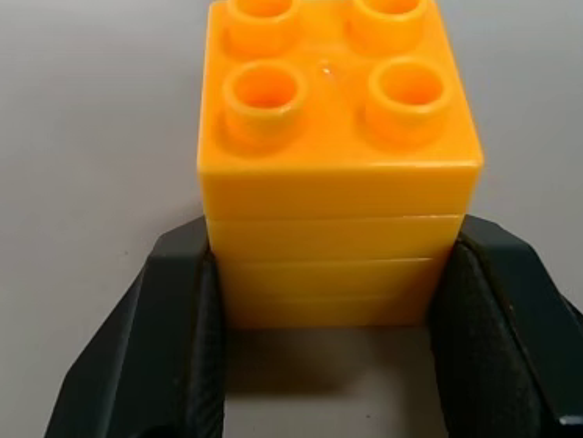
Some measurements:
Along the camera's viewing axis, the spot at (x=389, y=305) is 94 mm out.
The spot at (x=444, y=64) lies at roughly 81 mm from the camera.
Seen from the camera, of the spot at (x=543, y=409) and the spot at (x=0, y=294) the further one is the spot at (x=0, y=294).
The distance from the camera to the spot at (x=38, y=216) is 107 mm.
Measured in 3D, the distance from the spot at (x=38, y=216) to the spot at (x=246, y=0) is 53 mm.
